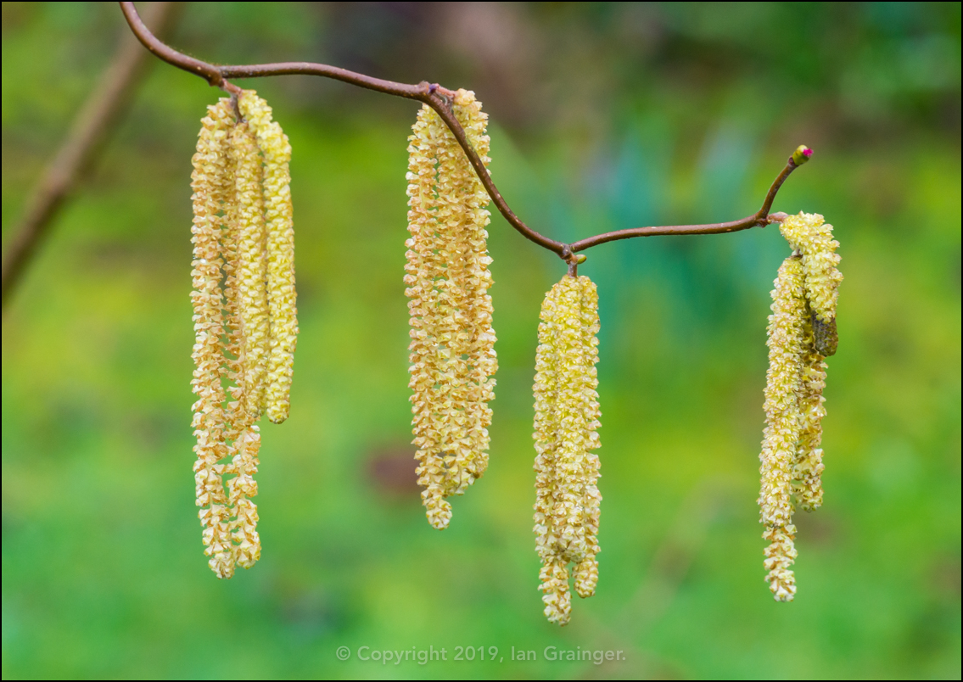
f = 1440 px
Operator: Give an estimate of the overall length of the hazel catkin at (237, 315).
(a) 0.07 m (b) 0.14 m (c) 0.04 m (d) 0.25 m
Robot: (a) 0.07 m
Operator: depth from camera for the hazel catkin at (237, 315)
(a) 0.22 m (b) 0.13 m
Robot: (a) 0.22 m
